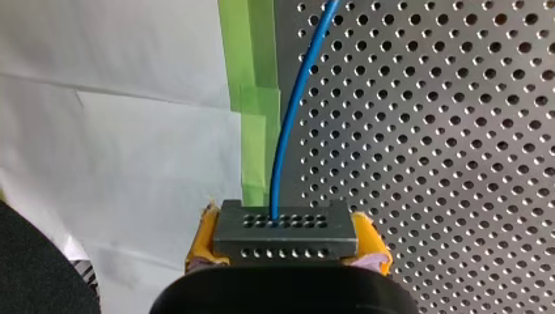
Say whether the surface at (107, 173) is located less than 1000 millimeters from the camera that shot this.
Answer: Yes
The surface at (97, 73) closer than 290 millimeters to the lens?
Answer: No
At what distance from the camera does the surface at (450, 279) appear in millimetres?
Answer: Approximately 407 millimeters
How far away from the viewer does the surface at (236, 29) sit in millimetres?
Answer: Approximately 351 millimeters
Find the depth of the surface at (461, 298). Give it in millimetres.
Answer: Approximately 415 millimeters
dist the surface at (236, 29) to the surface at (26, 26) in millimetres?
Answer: Approximately 240 millimeters
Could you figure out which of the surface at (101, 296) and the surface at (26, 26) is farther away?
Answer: The surface at (101, 296)
